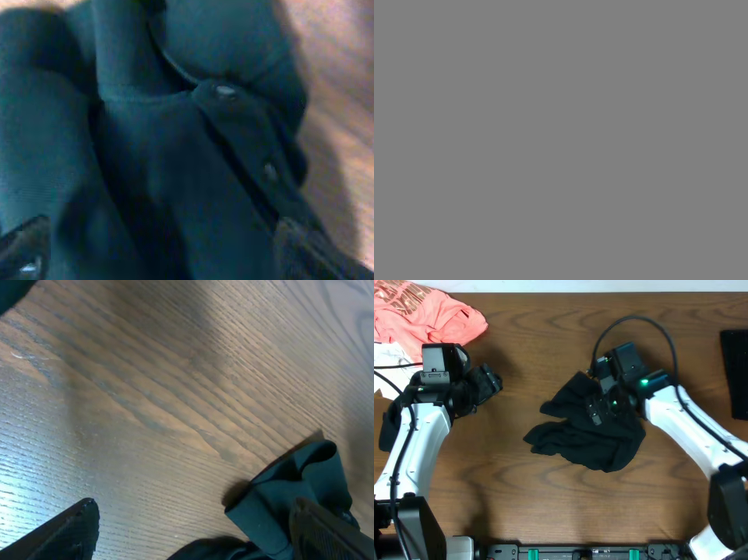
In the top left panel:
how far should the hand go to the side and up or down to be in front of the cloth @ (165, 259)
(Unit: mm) 1 mm to the right, 18 mm down.
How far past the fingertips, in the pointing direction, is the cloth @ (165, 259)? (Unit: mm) 8 mm.
